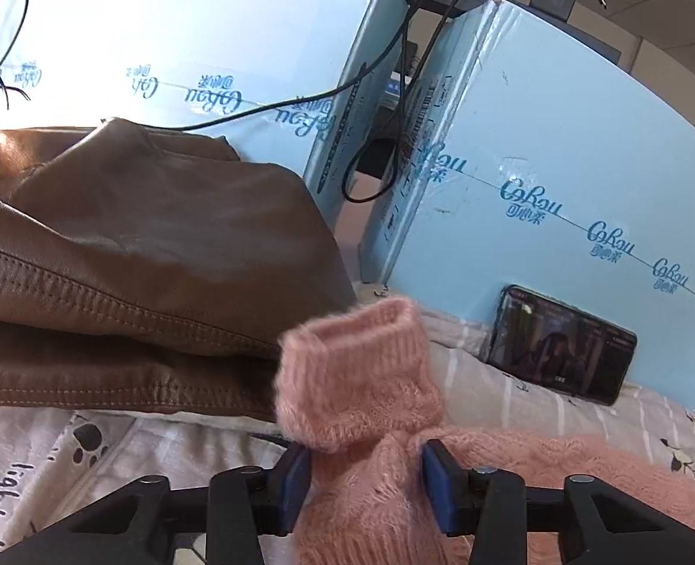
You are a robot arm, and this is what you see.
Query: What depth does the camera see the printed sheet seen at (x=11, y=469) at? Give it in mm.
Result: 130 mm
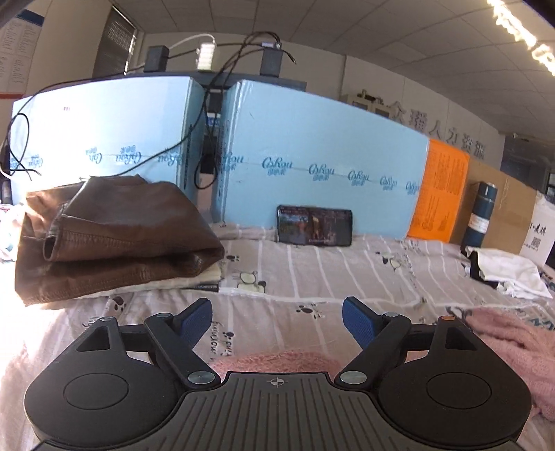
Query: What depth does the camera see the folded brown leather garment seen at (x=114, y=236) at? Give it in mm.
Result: 213 mm
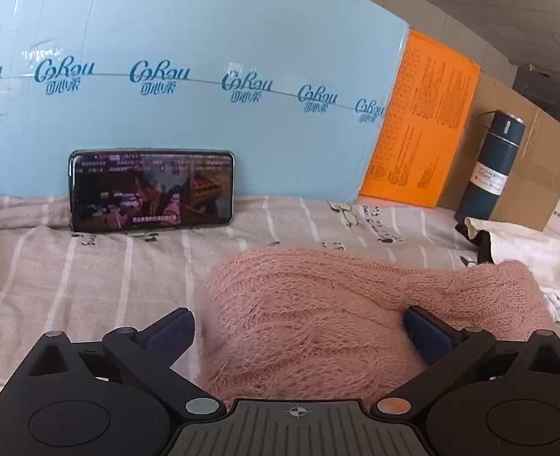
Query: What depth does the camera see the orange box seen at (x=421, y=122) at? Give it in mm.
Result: 489 mm
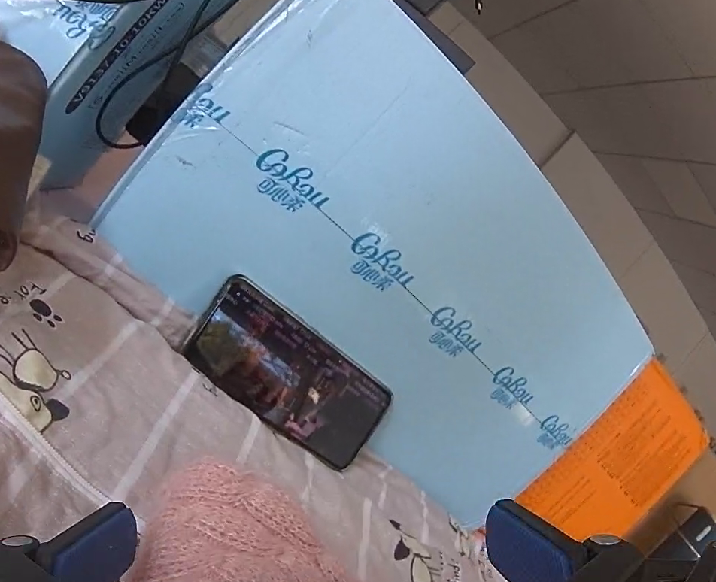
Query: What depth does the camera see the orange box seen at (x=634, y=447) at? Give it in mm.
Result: 602 mm
